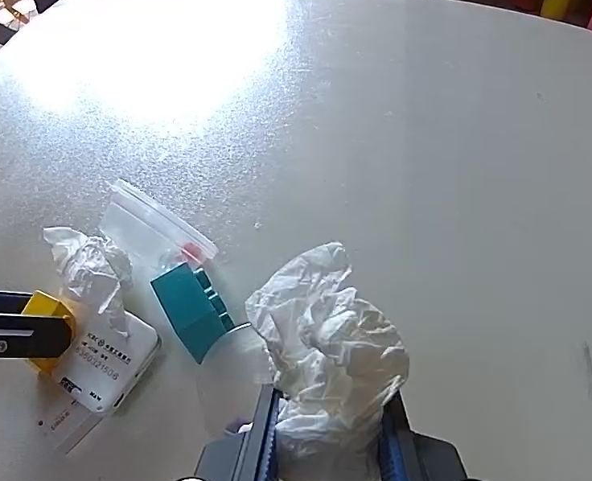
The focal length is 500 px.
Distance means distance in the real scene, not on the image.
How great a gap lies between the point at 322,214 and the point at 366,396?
0.170 metres

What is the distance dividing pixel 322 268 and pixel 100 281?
133 millimetres

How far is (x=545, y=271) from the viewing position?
0.223 meters

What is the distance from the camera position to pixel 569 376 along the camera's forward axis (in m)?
0.188

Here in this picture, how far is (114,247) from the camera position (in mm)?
232

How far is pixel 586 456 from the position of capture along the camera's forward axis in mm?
165

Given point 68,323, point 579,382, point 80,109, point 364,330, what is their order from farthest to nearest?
point 80,109, point 68,323, point 579,382, point 364,330

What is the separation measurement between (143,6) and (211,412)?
0.453 metres

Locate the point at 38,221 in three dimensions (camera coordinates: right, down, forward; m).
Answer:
(-0.170, -0.015, 0.295)

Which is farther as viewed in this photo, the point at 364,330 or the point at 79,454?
the point at 79,454

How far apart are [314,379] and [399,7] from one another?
1.285ft

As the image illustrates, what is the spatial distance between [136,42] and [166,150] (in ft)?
0.603

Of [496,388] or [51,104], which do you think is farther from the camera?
[51,104]

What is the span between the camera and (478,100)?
30.9 cm

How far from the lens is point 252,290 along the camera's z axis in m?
0.239

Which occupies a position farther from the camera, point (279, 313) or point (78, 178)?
point (78, 178)

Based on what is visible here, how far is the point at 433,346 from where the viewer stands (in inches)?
8.20

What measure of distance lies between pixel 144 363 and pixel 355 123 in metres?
0.193

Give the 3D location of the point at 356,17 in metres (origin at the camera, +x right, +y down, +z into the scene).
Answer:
(0.050, -0.194, 0.396)

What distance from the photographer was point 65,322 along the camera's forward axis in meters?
0.209

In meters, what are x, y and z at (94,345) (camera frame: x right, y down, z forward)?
(-0.093, 0.047, 0.210)

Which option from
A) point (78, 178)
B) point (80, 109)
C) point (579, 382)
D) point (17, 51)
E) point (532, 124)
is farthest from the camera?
point (17, 51)

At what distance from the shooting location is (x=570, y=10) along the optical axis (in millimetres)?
1123
